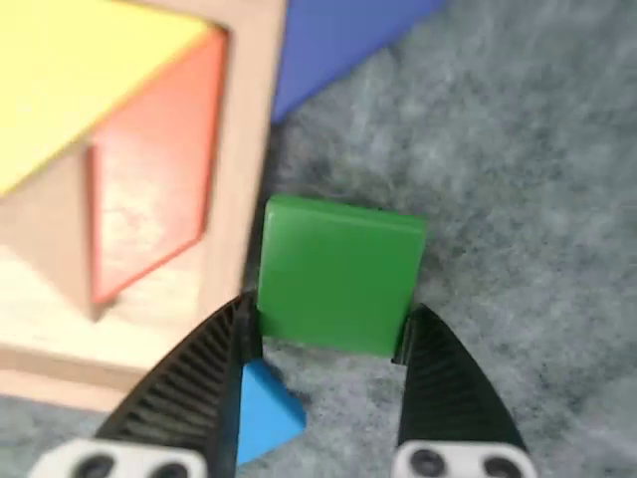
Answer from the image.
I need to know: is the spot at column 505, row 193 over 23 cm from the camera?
No
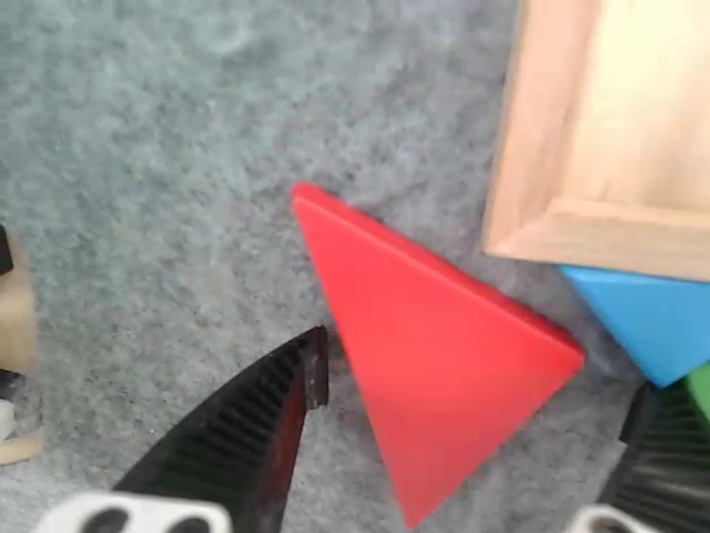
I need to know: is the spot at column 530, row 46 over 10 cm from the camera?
No
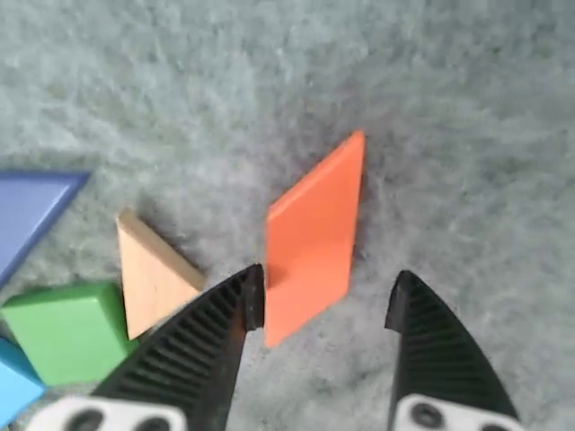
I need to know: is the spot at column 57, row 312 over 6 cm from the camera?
Yes
